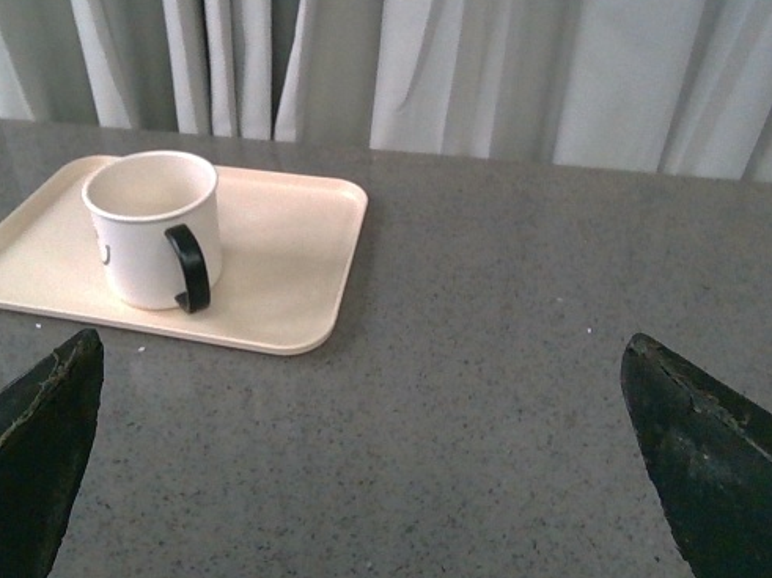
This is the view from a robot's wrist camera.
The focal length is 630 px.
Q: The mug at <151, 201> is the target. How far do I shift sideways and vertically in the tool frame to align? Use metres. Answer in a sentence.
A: The alignment correction needed for the mug at <151, 201> in the end effector's frame is 0.136 metres left and 0.172 metres down.
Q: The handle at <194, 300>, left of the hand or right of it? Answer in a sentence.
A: The lateral correction needed for the handle at <194, 300> is to the left.
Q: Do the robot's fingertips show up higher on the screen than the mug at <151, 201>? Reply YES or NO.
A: NO.
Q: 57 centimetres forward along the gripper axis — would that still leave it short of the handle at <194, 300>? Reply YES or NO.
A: NO
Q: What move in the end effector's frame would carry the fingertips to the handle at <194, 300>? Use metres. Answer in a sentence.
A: Using the gripper's own axes, the move from the fingertips to the handle at <194, 300> is 0.089 metres left, 0.197 metres down and 0.261 metres forward.
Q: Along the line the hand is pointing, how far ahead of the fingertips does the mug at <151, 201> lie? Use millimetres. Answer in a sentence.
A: The remaining forward travel before the fingers are even with the mug at <151, 201> is 355 millimetres.
